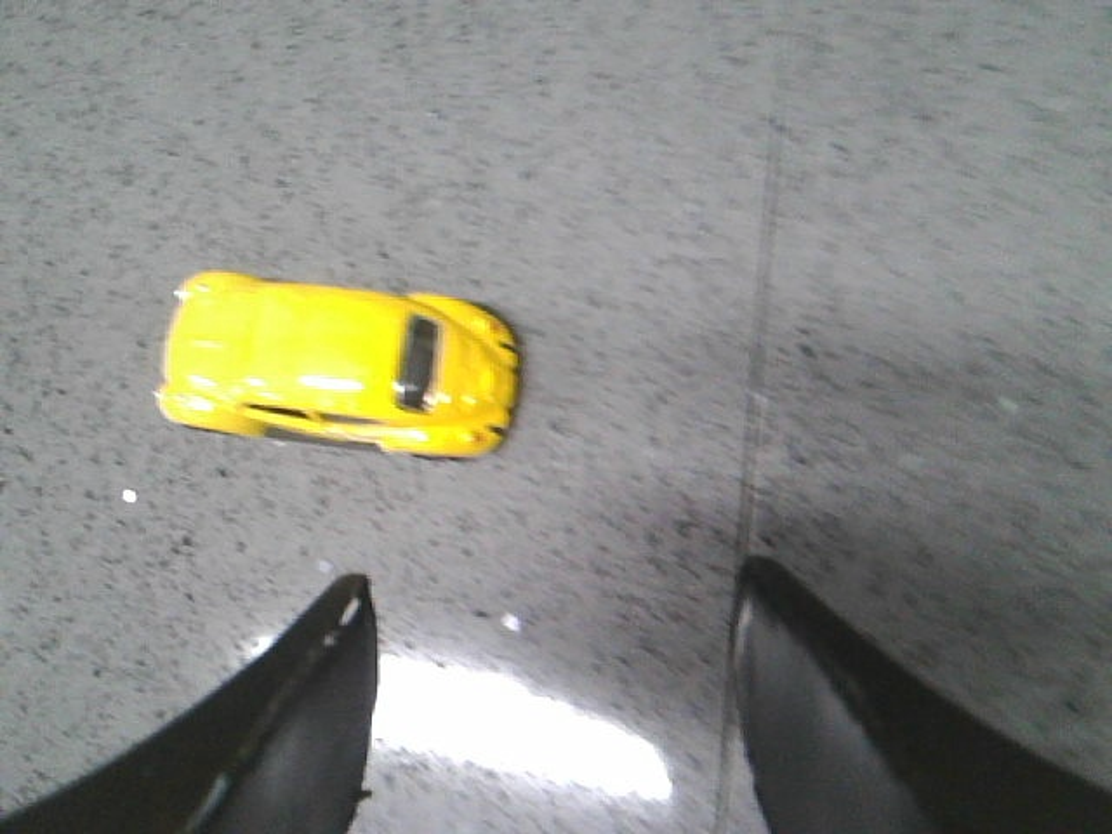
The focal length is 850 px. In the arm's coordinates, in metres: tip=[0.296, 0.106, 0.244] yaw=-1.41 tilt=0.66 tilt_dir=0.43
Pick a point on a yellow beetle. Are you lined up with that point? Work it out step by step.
Yellow beetle: pixel (268, 357)
Spot straight below the gripper: (664, 632)
Error right in the picture ≈ -0.102 m
Error up in the picture ≈ 0.076 m
Picture right, in the arm's axes = (cos(yaw), sin(yaw)) = (cos(-1.41), sin(-1.41)) = (0.160, -0.987)
Picture up, in the arm's axes = (-sin(yaw), cos(yaw)) = (0.987, 0.160)
Move = error right × picture right + error up × picture up = -0.102 × (0.160, -0.987) + 0.076 × (0.987, 0.160) = (0.059, 0.113) m
Target = tip + move = (0.296, 0.106) + (0.059, 0.113) = (0.355, 0.219) m
Distance to move = √(0.059² + 0.113²) = 0.127 m
Lined up (within 0.02 m)? 0.127 ≥ 0.02, so no
